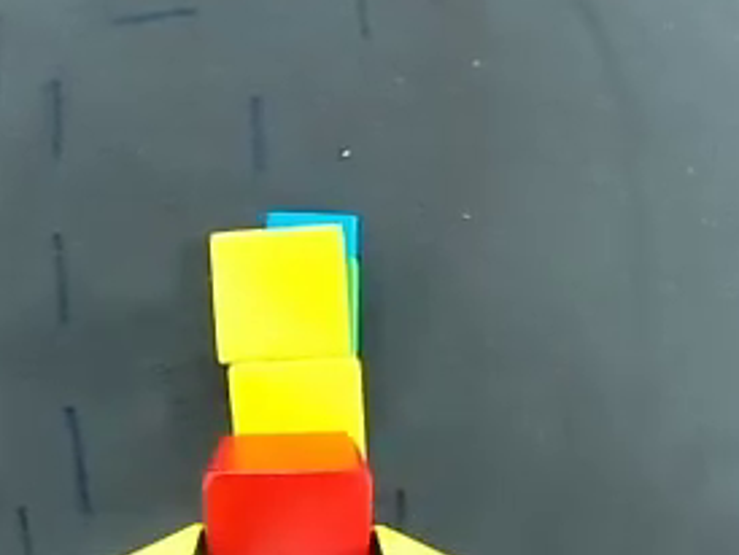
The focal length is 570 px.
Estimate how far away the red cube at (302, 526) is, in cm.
10.4
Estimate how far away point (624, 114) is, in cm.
21.0
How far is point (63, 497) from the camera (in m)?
0.22
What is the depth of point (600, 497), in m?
0.22
